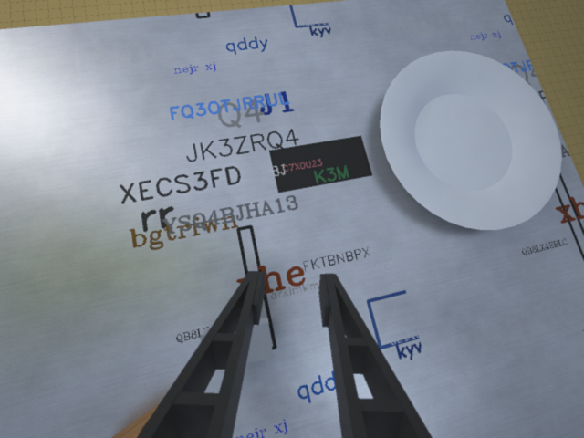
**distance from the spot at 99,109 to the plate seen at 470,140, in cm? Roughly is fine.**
Approx. 30 centimetres.

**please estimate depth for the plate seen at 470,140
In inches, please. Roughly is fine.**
Approx. 9 inches.

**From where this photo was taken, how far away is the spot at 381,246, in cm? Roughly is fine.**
Approx. 22 centimetres.

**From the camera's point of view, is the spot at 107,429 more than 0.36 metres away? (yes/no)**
No.

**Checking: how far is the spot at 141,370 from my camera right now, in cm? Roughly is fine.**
Approx. 18 centimetres.

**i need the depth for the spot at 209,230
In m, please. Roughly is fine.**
Approx. 0.20 metres.

